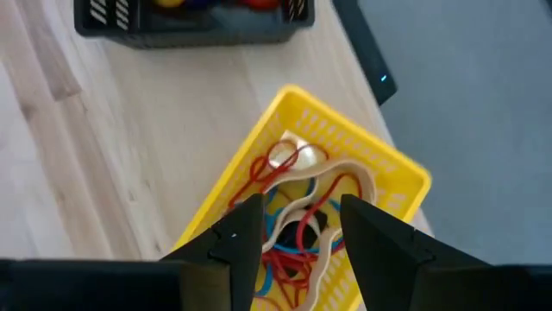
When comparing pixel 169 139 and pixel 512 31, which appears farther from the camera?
pixel 512 31

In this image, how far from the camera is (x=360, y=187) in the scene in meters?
0.217

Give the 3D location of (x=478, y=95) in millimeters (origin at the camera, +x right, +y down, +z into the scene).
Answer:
(923, -279, 1268)

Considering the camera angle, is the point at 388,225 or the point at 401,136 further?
the point at 401,136

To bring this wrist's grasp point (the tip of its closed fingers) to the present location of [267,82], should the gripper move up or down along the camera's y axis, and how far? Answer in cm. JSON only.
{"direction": "up", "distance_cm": 8.1}

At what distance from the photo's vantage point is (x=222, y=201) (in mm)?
197

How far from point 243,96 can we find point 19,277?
213 mm

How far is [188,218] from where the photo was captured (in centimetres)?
22.7

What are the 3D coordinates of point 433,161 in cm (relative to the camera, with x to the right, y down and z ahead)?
(69.9, 2.0, 123.9)

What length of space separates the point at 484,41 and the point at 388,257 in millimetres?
1637

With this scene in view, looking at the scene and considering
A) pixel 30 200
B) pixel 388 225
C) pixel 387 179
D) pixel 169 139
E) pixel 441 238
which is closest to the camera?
pixel 388 225

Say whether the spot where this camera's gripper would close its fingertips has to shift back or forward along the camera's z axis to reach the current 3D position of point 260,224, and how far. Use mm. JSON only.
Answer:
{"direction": "back", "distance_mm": 20}

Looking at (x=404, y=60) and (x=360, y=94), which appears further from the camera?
(x=404, y=60)

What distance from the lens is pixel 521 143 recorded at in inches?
49.63

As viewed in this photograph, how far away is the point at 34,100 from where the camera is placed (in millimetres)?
375

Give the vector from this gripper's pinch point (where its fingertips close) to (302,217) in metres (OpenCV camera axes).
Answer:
(0.009, 0.027, 0.100)

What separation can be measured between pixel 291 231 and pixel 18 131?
15.79 inches

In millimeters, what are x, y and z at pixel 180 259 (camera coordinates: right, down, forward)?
(-20, 21, 58)

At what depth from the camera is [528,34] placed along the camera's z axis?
1.301m

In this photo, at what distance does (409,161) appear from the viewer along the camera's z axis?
0.598ft

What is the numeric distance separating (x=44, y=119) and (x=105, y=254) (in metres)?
0.199

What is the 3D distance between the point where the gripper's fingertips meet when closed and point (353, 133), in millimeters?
91

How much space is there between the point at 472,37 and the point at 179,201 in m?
1.564

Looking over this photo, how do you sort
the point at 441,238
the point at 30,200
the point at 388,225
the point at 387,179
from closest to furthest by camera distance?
the point at 388,225, the point at 387,179, the point at 30,200, the point at 441,238

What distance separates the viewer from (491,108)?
126.7cm

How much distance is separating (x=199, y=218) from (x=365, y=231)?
0.391 feet

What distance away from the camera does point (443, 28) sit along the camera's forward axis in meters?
1.283
